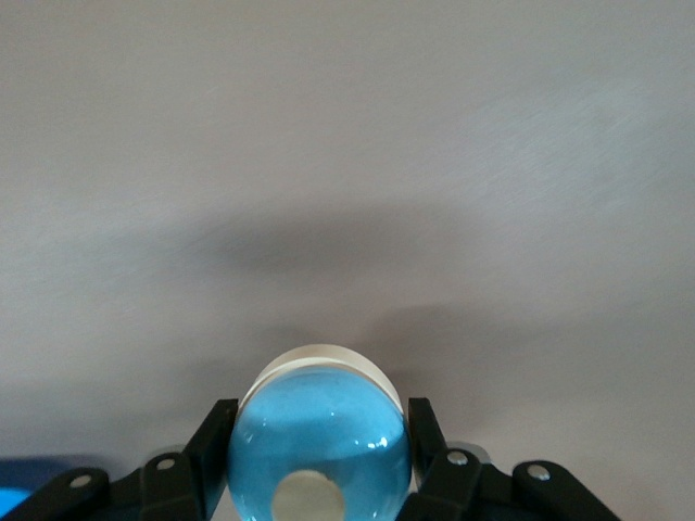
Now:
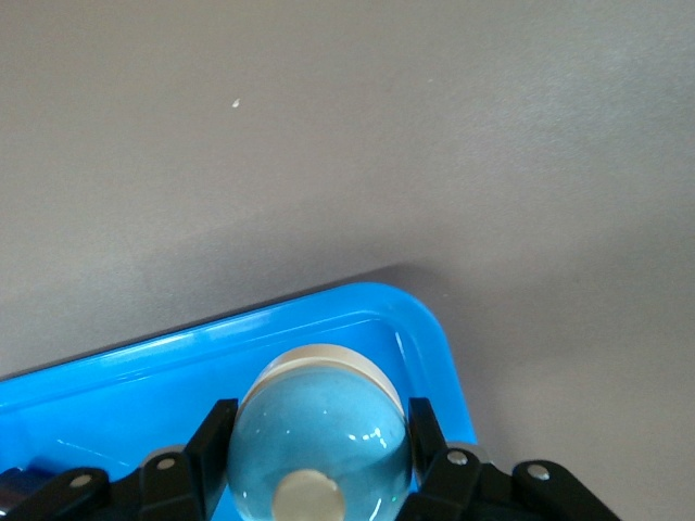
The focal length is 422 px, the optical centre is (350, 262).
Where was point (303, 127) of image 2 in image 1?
[17, 317]
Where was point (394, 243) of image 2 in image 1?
[84, 437]
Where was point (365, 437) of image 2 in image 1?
moved
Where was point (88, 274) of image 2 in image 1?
out of view
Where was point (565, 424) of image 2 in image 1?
out of view
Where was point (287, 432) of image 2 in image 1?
moved
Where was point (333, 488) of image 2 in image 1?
moved
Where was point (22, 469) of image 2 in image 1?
out of view
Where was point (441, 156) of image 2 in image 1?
[129, 375]
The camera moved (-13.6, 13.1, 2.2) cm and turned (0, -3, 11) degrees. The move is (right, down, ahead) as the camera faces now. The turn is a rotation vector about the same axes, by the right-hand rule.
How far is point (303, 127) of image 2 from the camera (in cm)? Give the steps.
In image 1: (17, 317)
Lens distortion: small
Corrected for the turn = (17, 317) rotated by (0, 3, -11) degrees = (67, 373)
Parallax in y = 373 - 127 = 246 px
Pixels from centre = 373 - 262 = 111 px
Depth = (focal length * move down - pixels from centre * move ahead) / parallax = (422 * 13.1 - 111 * 2.2) / 246 = (5528.2 - 244.2) / 246 = 5284 / 246 = 21.5 cm
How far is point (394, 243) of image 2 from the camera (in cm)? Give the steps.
In image 1: (84, 437)
Lens distortion: small
Corrected for the turn = (84, 437) rotated by (0, 3, -11) degrees = (150, 476)
Parallax in x = 150 - 394 = -244 px
Pixels from centre = 150 - 350 = -200 px
Depth = (focal length * move right - pixels from centre * move ahead) / parallax = (422 * (-13.6) - (-200) * 2.2) / (-244) = (-5739.2 - (-440)) / (-244) = -5299.2 / (-244) = 21.7 cm
